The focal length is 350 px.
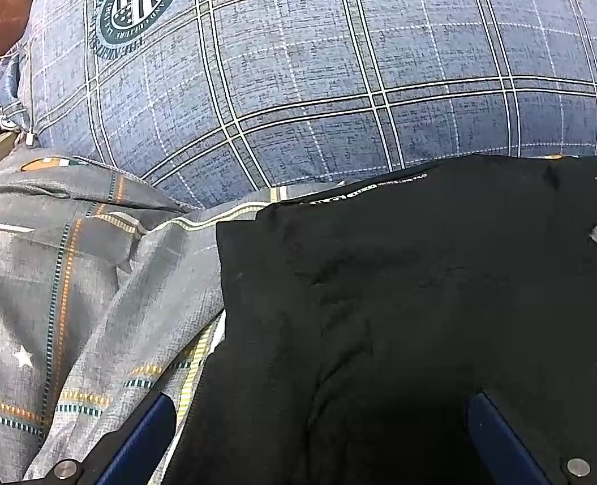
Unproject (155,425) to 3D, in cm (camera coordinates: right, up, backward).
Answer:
(-4.6, -5.5, -9.1)

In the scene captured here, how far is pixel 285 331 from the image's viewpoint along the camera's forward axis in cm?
17.4

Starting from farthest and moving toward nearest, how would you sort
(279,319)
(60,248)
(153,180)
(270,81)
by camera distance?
(153,180), (270,81), (60,248), (279,319)

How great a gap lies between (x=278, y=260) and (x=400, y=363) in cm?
10.8

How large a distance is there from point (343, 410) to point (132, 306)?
183 millimetres

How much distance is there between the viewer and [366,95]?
33.9 centimetres

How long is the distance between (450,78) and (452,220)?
0.202 meters

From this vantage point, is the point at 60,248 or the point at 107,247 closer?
the point at 60,248

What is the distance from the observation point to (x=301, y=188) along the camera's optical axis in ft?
1.208

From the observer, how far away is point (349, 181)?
1.241 feet

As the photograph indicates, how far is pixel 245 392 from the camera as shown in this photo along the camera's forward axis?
0.470ft

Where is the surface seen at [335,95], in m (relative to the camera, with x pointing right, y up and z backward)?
(0.036, 0.155, -0.341)

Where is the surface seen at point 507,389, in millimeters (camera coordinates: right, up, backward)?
(93, -62, -124)

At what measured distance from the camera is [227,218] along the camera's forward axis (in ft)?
1.135

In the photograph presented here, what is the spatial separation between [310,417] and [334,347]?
0.124 feet

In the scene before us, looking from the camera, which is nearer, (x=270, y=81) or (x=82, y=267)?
(x=82, y=267)

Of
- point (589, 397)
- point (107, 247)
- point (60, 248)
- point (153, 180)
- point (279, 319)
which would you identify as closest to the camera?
point (589, 397)

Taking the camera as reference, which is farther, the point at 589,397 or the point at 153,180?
the point at 153,180

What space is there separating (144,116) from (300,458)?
1.225 ft

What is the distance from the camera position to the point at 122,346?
21.4cm

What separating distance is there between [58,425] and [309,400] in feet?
0.542

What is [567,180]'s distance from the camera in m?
0.225

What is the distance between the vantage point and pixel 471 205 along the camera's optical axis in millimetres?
237
